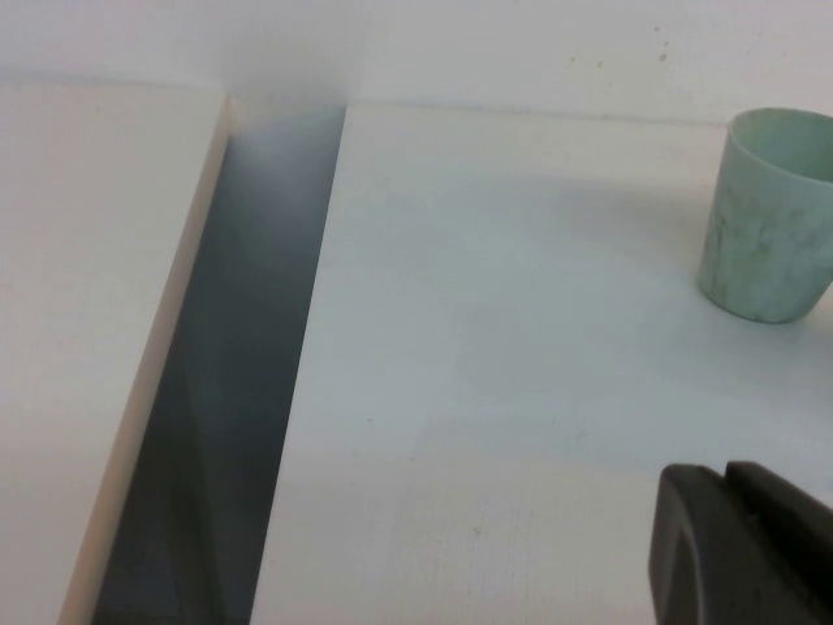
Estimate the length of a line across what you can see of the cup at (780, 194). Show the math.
Physical span ~ 10.8 cm
Opposite edges: (756, 320), (798, 109)
Span in pixels = sqrt((798 - 756)**2 + (320 - 109)**2) = 215 px
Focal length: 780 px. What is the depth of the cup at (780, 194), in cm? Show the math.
Depth = focal length * physical span / span in pixels = 780 * 10.8 / 215 = 39.2 cm
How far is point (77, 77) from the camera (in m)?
0.583
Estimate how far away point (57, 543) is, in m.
0.282
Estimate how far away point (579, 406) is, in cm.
35.2
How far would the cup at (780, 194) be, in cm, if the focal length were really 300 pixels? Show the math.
Depth = focal length * physical span / span in pixels = 300 * 10.8 / 215 = 15.1 cm
